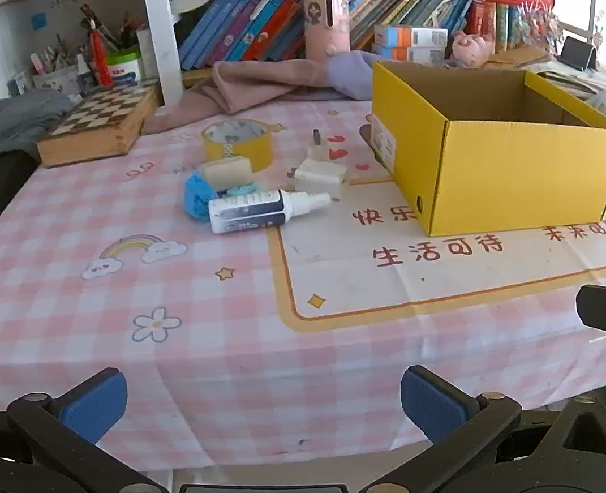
Locate a white charger plug and estimate the distance from the camera (centimetres). Not visible? Then just say "N/A". -> (321, 175), 44.8 cm
Range to the wooden chessboard case? Not visible? Then just say "N/A". -> Around 56.6 cm
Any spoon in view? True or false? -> False
